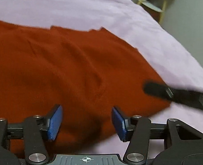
farther from viewpoint the spot at pixel column 131, row 86 vs the spot at pixel column 157, row 61: the spot at pixel column 157, row 61
direct distance the spot at pixel column 131, row 86–the spot at pixel column 186, row 86: 8.0 inches
closest to lens, the spot at pixel column 14, row 18 or the spot at pixel column 99, row 14: the spot at pixel column 14, row 18
camera range to the spot at pixel column 66, row 24: 16.0 inches
